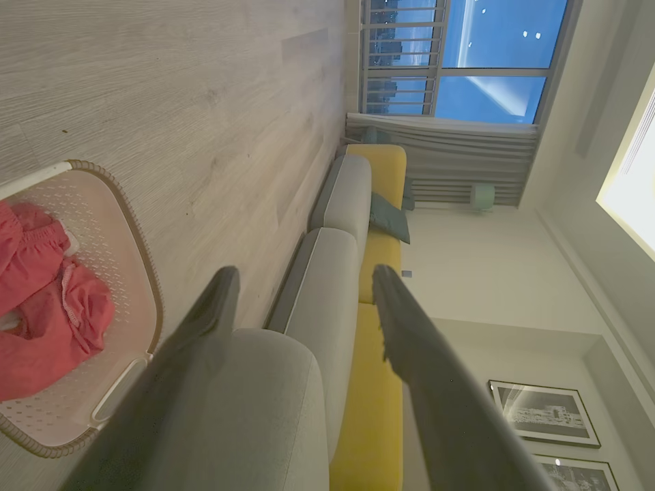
How distant is the grey-and-yellow sofa at x=352, y=198 from pixel x=63, y=335 in meters? Reply in plain English.
It's about 2.08 m.
How far would I have to move to get from pixel x=421, y=292 to pixel x=636, y=238 in a straight line in meters? Reply in plain English.
It comes to 1.83 m.
Depth reading at the grey-and-yellow sofa at x=352, y=198 in meters? Reply in plain English.
Its depth is about 2.37 m.
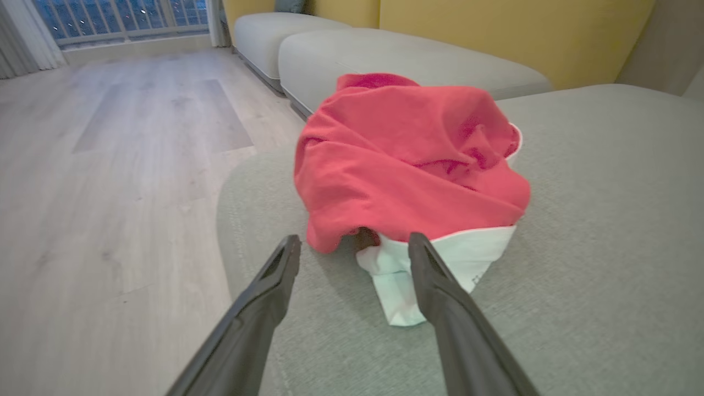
How distant is pixel x=86, y=155 from the white cloth at x=466, y=255 in meters? Reply in plain English.
It's about 1.61 m.
How far would I have to move to get from pixel x=208, y=100 to pixel x=134, y=111 in a straight line in meters? Reply in plain English.
It comes to 0.41 m.
Depth reading at the white cloth at x=466, y=255 in meters? Reply in plain English.
Its depth is about 0.17 m.
